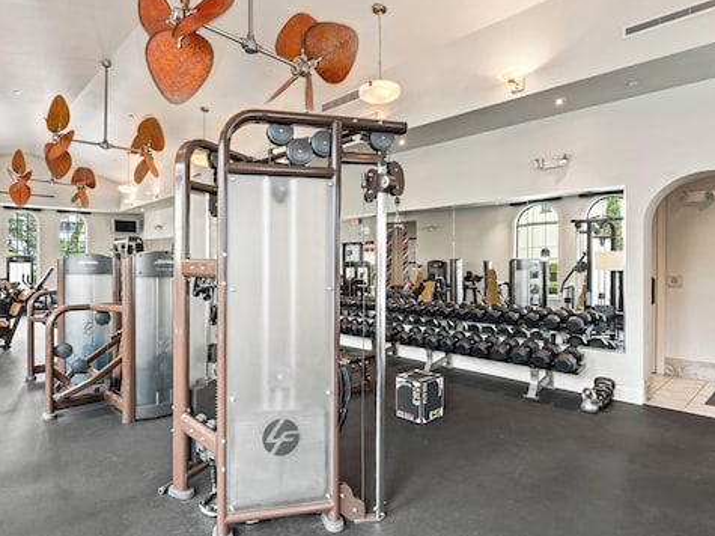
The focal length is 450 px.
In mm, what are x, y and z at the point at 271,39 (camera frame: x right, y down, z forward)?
(-1172, -3081, 6000)

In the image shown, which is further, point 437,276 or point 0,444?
point 437,276

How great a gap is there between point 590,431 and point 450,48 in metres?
4.54

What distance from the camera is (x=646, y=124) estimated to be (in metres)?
5.05

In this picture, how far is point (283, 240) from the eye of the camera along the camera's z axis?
2330 mm

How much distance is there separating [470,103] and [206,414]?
4.60m

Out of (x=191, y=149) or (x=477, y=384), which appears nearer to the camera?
(x=191, y=149)

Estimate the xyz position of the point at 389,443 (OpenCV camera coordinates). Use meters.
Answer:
(0.24, 1.41, 3.69)

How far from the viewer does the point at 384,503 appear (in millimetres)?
2684

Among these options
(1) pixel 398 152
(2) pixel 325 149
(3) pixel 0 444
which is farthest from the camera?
(1) pixel 398 152

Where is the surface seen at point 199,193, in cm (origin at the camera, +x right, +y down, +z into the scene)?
(-108, -51, 297)

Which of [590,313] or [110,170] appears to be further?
[110,170]

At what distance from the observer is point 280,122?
7.62 ft

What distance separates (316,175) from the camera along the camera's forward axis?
2366 mm

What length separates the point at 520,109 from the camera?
5.51m

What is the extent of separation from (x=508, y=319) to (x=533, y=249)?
0.97 m

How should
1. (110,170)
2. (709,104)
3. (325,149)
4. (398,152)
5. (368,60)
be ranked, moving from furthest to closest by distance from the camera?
(110,170) > (398,152) > (368,60) > (709,104) > (325,149)

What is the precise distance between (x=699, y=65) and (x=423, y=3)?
2.73m

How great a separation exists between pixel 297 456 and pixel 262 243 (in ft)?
3.76

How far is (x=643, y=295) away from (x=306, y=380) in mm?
4267

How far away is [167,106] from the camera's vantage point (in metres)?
8.63

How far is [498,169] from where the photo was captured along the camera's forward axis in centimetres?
624

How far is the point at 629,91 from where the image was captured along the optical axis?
4.99 m
